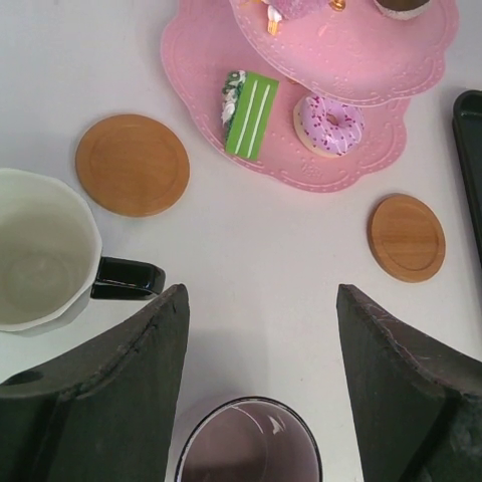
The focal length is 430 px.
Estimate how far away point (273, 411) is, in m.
0.269
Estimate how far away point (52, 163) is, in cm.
33.8
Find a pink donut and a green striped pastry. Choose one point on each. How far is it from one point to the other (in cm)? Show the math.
Pink donut: at (328, 121), depth ~ 40.3 cm
Green striped pastry: at (248, 87), depth ~ 36.2 cm
Offset in the image plane ~ 7.5 cm
Depth offset = 40.3 - 36.2 = 4.1 cm
Total distance = sqrt(offset in the image plane**2 + depth offset**2) = sqrt(7.5**2 + 4.1**2) = 8.5 cm
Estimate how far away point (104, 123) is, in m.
0.356
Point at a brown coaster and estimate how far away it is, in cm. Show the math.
Position in the image: (133, 173)
Edge pixels: (81, 140), (183, 191)
Apparent size = sqrt((183 - 81)**2 + (191 - 140)**2) = 114 px
Actual size ~ 9.1 cm
Distance from the camera = focal length * actual size / apparent size = 430 * 9.1 / 114 = 34.3 cm
